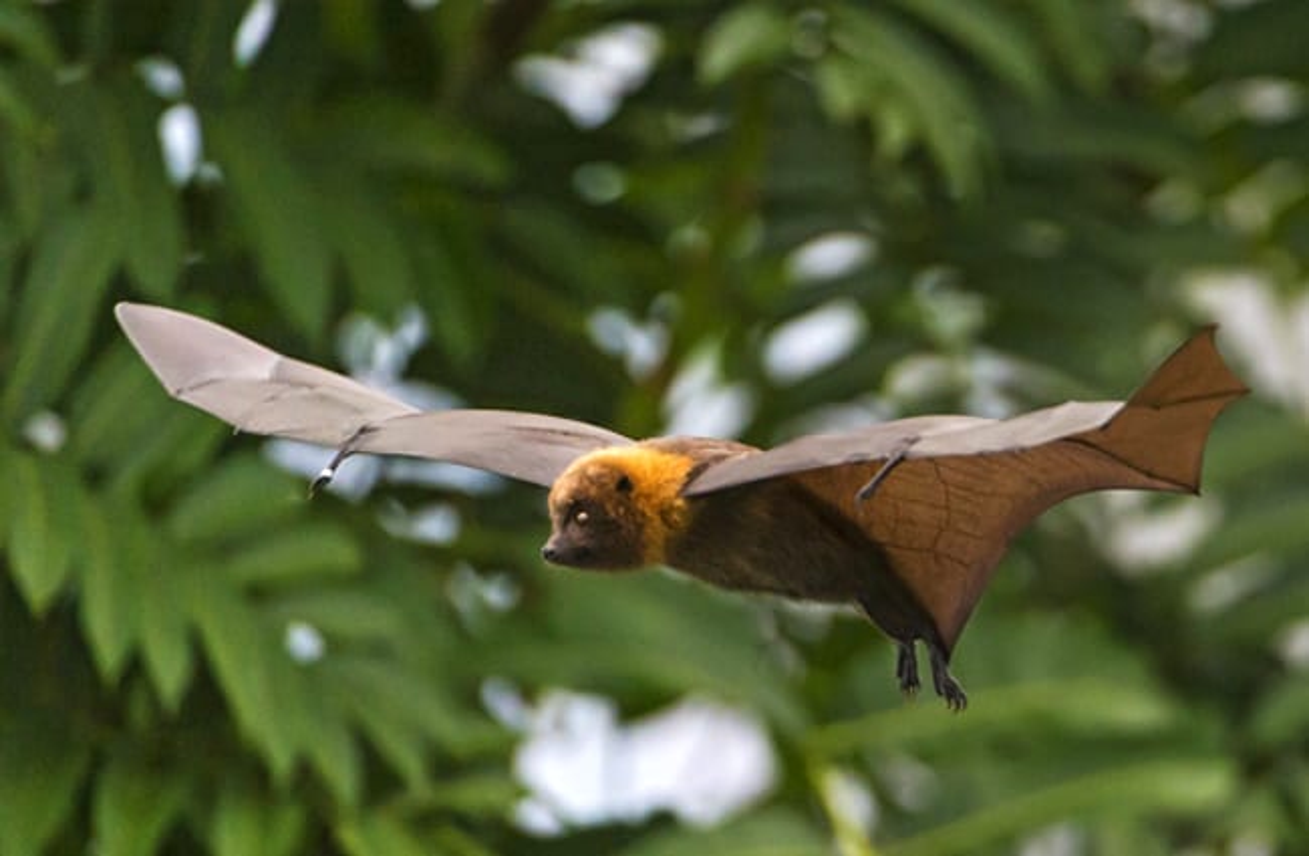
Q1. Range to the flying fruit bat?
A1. 2.47 m

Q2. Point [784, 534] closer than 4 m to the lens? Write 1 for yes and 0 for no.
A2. 1

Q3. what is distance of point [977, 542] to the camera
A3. 2.64 m

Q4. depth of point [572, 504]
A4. 2.52 m

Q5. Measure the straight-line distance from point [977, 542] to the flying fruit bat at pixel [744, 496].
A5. 0.26 m

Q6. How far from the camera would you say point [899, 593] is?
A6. 2.60 m

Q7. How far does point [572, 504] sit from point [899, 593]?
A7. 0.26 m

